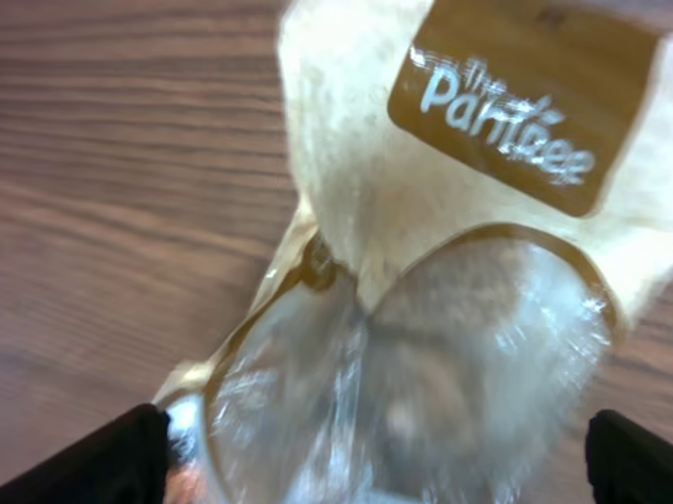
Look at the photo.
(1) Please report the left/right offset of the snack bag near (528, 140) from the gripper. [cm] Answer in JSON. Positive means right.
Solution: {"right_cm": 4.0}
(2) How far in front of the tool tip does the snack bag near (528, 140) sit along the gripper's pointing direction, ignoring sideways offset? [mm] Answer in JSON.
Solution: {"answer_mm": 66}
